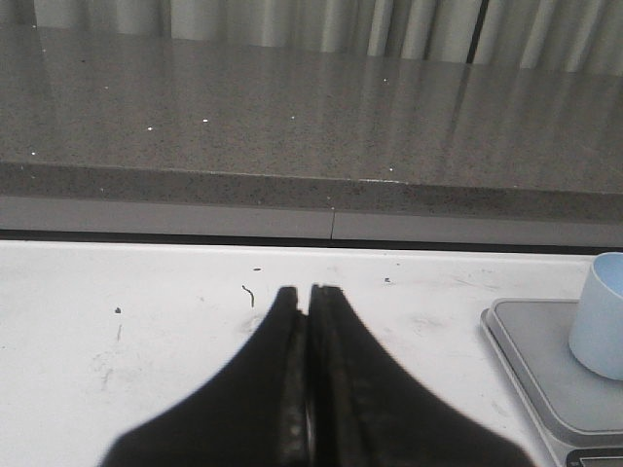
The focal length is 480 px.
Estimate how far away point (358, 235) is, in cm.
57.8
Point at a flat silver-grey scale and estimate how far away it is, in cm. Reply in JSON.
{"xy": [545, 374], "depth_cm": 38.8}
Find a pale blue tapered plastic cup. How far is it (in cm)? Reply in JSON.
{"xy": [603, 313], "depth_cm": 36.5}
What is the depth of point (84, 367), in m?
0.40
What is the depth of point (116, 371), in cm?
39.6
